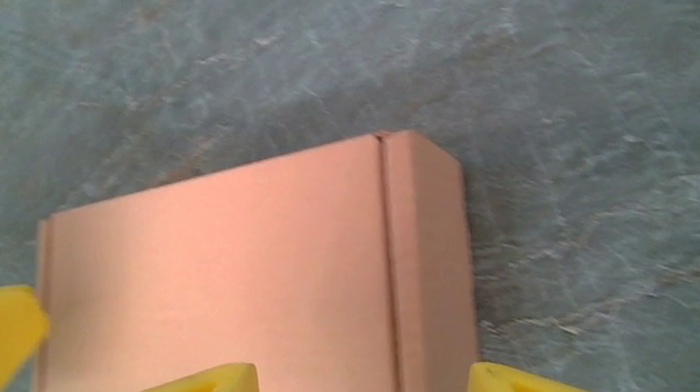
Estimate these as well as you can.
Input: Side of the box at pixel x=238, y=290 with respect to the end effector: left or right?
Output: left
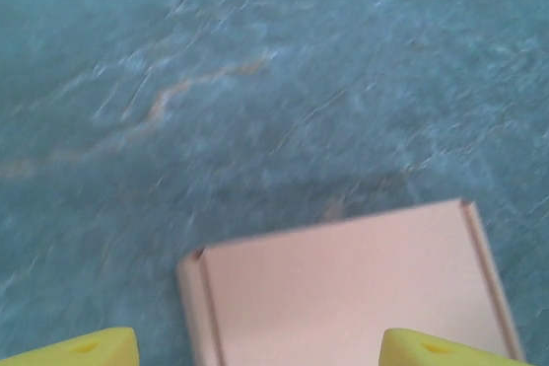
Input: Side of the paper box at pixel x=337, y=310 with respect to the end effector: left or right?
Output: right
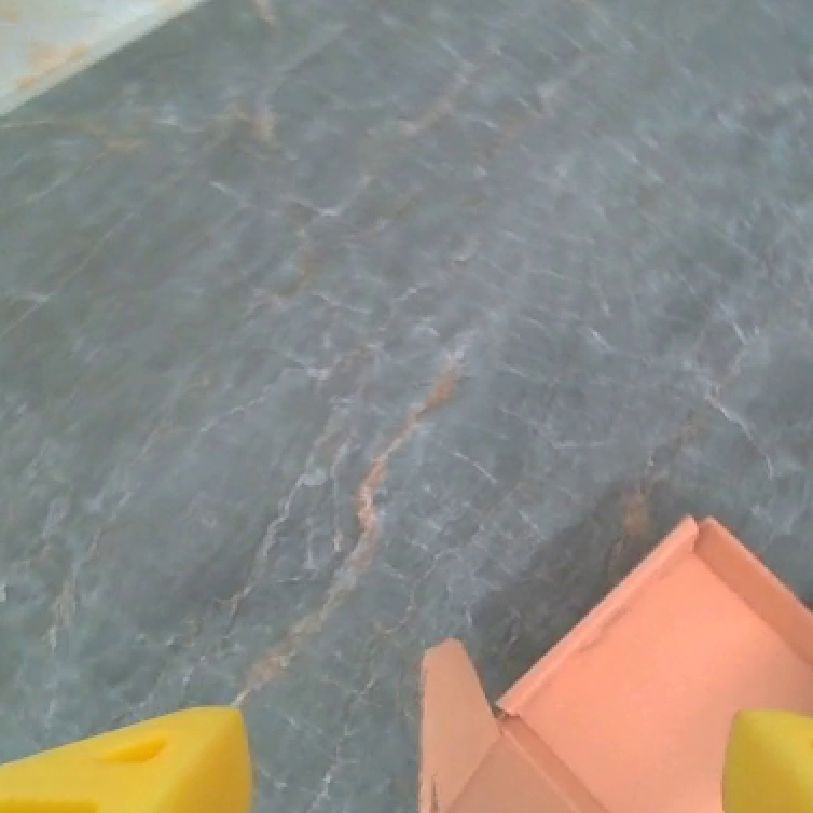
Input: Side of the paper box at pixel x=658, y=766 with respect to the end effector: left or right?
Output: right
